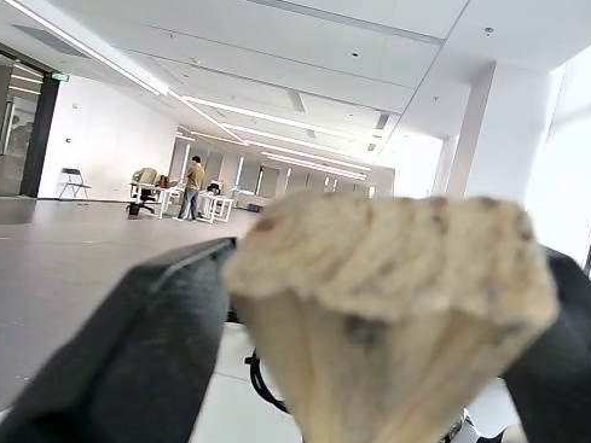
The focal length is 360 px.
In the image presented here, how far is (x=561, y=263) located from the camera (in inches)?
2.51

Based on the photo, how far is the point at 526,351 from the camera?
2.54 inches

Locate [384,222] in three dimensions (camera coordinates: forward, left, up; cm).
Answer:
(6.8, -1.7, 0.0)

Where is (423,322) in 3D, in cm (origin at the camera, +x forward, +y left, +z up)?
(5.5, -2.0, -1.6)

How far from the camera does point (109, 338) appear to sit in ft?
0.182

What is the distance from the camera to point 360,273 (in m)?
0.061

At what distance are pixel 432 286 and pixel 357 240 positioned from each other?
0.016 metres

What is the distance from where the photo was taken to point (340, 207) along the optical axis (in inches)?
2.90

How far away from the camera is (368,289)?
0.192 ft

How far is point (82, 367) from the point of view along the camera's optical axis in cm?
5.2

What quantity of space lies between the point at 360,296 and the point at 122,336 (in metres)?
0.036

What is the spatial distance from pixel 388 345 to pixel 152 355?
0.125 ft

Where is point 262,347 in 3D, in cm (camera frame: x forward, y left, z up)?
(7.3, 0.6, -2.5)

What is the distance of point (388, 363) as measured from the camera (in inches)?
2.37

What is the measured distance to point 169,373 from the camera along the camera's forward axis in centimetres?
6.5

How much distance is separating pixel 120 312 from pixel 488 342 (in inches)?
2.31

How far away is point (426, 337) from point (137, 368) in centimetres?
4.5

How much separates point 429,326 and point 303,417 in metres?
0.048
